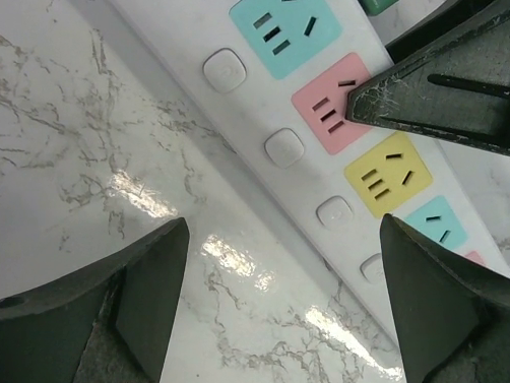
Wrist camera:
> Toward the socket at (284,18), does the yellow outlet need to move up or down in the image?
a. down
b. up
b.
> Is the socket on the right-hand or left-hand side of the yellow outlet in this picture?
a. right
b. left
b.
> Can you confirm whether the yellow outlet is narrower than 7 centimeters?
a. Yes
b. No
a.
